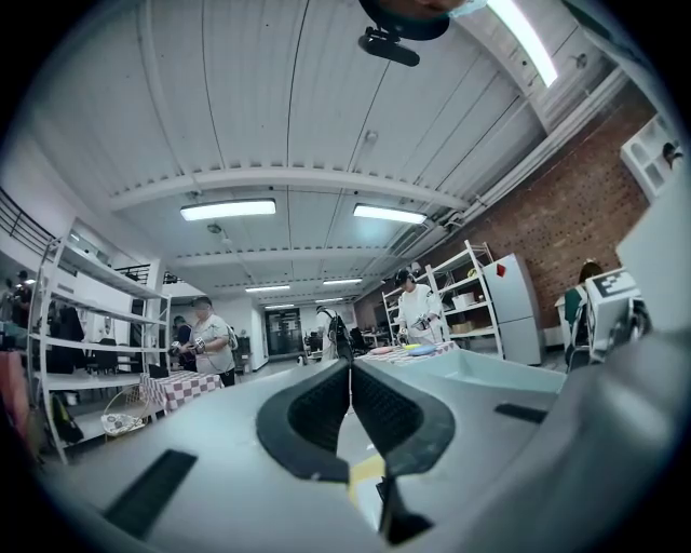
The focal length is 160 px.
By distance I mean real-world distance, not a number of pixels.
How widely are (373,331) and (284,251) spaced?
385.7 centimetres

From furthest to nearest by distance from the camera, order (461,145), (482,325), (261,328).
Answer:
(261,328), (482,325), (461,145)

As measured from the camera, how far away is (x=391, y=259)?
15.236 feet

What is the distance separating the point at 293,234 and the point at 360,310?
12.097 ft

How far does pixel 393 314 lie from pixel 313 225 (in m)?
3.525

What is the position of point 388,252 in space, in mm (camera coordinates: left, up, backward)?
(-1058, 636, -4172)

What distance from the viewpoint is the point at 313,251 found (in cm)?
368.6

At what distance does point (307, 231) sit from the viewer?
3.050m

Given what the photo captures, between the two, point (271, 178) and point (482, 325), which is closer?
point (271, 178)

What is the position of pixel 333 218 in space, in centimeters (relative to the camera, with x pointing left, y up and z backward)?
(26.5, 104.2, -283.4)

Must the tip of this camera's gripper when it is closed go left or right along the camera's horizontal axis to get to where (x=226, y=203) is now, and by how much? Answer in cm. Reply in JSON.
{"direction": "left", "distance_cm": 141.4}

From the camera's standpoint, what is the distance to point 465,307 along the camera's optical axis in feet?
7.976

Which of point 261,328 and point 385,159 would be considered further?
point 261,328

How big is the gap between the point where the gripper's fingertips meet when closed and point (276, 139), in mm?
2086

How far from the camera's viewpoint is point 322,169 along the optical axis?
5.961 ft

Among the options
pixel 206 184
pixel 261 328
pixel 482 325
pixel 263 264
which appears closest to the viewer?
pixel 206 184

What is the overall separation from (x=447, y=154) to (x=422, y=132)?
0.587 meters

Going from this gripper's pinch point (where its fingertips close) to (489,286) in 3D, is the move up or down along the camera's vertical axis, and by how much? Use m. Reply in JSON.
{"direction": "down", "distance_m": 0.103}

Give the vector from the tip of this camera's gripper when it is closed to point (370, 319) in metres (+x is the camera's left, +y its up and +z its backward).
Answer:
(-0.786, -1.420, -5.354)

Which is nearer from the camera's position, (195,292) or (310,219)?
(310,219)

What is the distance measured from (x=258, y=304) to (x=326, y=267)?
118.35 inches

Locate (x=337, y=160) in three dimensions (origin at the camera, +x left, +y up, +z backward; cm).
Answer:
(12.7, 142.5, -174.9)

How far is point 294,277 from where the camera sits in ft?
16.347

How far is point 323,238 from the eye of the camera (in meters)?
3.378

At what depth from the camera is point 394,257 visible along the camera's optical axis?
177.75 inches

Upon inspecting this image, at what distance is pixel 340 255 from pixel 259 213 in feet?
7.541

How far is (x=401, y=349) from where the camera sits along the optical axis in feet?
5.218
